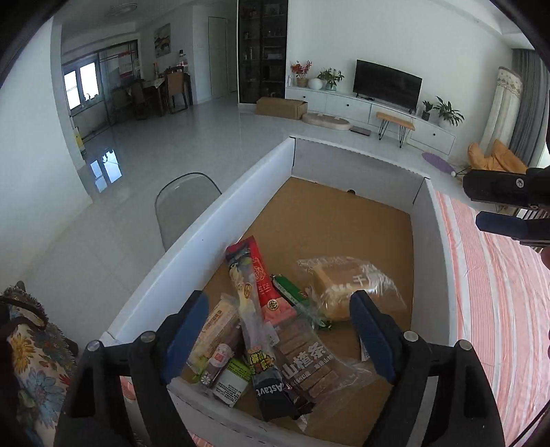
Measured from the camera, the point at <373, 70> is 183.4cm away.
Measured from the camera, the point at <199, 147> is 186.2cm away.
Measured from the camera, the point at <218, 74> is 321.4cm away.
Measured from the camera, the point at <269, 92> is 257.5cm away.
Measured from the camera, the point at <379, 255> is 31.4cm away.
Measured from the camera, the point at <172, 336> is 7.0cm away.
